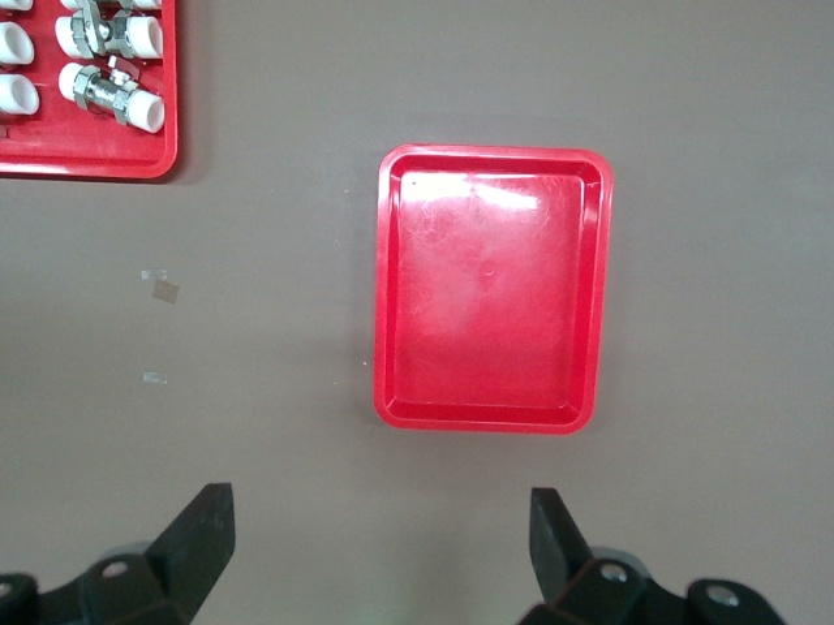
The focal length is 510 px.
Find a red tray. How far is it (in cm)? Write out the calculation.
Location: (490, 306)
Endpoints: (486, 432), (497, 148)
Apparent size = √((497 - 486)² + (432 - 148)²) = 284 px
True size ≈ 33.0 cm
Distance = focal length · true size / apparent size = 510 · 33.0 / 284 = 59.3 cm
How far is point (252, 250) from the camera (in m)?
0.616
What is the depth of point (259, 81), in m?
0.587
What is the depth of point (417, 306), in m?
0.618
